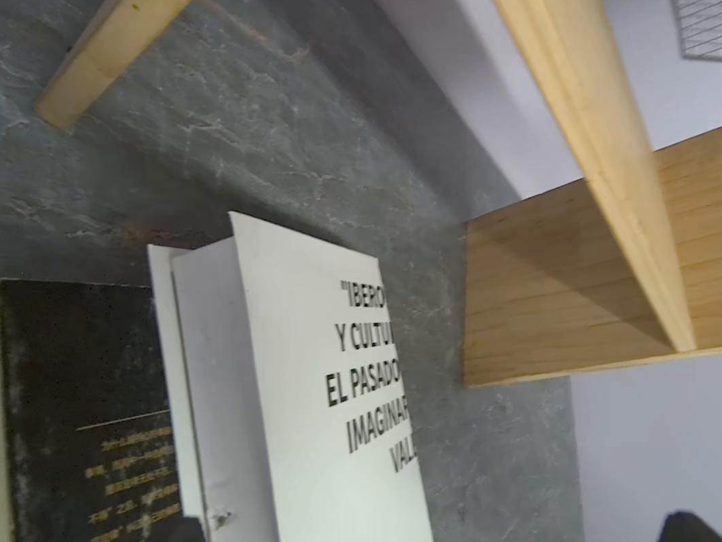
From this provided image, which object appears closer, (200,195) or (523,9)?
(523,9)

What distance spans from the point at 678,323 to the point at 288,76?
341 millimetres

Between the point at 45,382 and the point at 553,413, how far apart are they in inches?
24.88

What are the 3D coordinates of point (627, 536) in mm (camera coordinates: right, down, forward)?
(393, 366, 622)

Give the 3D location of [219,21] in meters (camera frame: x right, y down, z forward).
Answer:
(-0.093, -0.159, 0.334)

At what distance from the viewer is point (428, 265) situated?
0.467m

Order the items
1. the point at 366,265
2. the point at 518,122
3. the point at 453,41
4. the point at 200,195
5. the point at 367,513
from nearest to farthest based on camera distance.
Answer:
the point at 367,513
the point at 200,195
the point at 366,265
the point at 453,41
the point at 518,122

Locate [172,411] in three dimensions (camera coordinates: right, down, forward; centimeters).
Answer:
(-7.9, 5.7, 20.9)

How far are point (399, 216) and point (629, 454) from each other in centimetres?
54.4

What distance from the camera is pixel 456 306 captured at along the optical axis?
1.608ft

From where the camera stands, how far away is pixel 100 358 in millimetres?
189

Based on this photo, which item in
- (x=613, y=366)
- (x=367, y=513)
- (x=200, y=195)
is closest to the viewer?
(x=367, y=513)

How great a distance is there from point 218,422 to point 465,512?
11.90 inches

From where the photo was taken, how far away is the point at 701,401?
63.6 cm

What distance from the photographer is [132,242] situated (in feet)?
0.835

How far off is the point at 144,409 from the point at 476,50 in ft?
1.744

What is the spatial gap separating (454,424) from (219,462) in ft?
0.925

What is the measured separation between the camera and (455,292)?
1.633 feet

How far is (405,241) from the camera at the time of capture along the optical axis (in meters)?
0.447

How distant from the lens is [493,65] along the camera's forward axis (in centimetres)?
57.9

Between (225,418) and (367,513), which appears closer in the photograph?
(225,418)

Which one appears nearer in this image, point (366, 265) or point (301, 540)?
point (301, 540)

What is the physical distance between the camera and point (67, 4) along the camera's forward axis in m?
0.259
